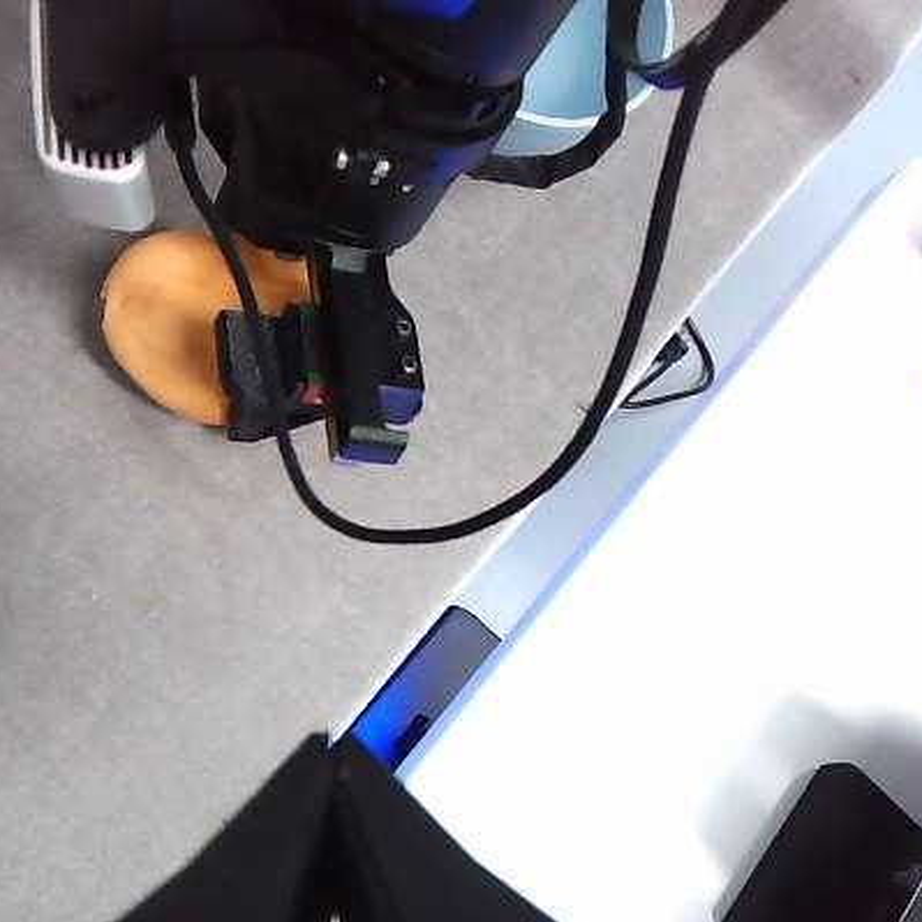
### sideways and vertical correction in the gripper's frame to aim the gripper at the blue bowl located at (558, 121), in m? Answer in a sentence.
To line the gripper up with the blue bowl located at (558, 121) in its own frame, it should move 0.085 m to the right and 0.086 m up.

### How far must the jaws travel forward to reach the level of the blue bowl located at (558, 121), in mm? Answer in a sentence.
The forward distance from the fingertips along the tool axis to the blue bowl located at (558, 121) is 327 mm.

